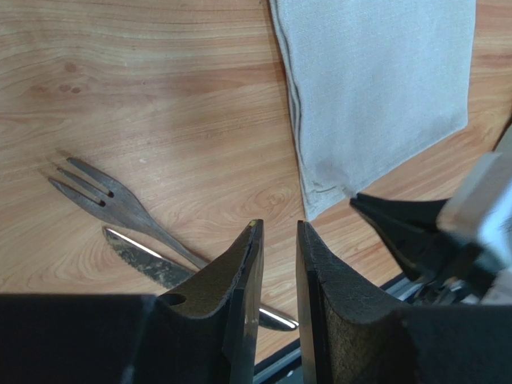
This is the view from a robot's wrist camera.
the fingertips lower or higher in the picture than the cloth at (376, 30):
Lower.
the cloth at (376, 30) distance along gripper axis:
0.22 m.
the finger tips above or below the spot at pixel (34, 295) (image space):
Above.
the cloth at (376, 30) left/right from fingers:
Right 0.08 m.
